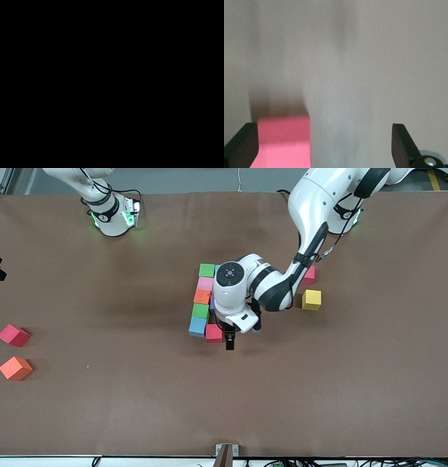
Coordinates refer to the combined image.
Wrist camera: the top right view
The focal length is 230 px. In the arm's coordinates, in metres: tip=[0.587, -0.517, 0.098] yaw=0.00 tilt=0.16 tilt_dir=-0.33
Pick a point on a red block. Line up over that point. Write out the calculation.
Red block: pixel (284, 150)
Where the gripper would land: (317, 93)
Offset right in the image ≈ -0.033 m
Offset up in the image ≈ -0.029 m
Image right, in the arm's axes = (cos(yaw), sin(yaw)) = (cos(0.00), sin(0.00)) = (1.000, 0.000)
Image up, in the arm's axes = (-sin(yaw), cos(yaw)) = (0.000, 1.000)
Move = offset right × image right + offset up × image up = -0.033 × (1.000, 0.000) + (-0.029) × (0.000, 1.000) = (-0.033, -0.029) m
New position = tip + move = (0.587, -0.517) + (-0.033, -0.029) = (0.554, -0.546) m
Distance to move = √((-0.033)² + (-0.029)²) = 0.044 m
Already lined up (within 0.02 m)? 0.044 ≥ 0.02, so no
